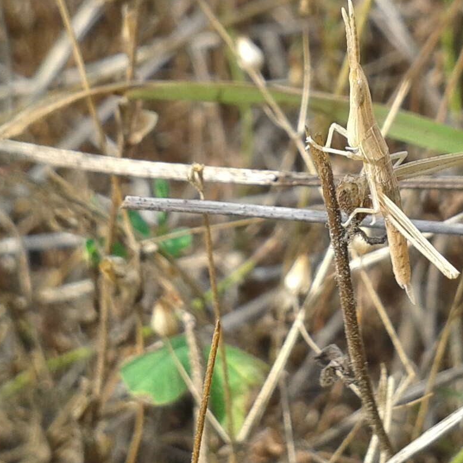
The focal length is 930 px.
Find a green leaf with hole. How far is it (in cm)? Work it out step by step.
Position in the image: (172, 386)
Edges: (119, 369), (258, 386)
Span in the image = √((258 - 119)² + (386 - 369)²) = 140 px
Physical span ≈ 2.8 cm
Distance = focal length · physical span / span in the image = 930 · 2.8 / 140 = 18.6 cm
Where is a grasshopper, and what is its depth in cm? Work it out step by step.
Position in the image: (385, 170)
Edges: (343, 9), (412, 299)
Span in the image = √((412 - 343)² + (299 - 9)²) = 298 px
Physical span ≈ 4.7 cm
Distance = focal length · physical span / span in the image = 930 · 4.7 / 298 = 14.7 cm
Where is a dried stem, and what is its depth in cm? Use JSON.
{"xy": [352, 305], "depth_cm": 14.6}
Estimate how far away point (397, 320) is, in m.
0.248
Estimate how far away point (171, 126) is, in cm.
28.9
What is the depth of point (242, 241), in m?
0.252
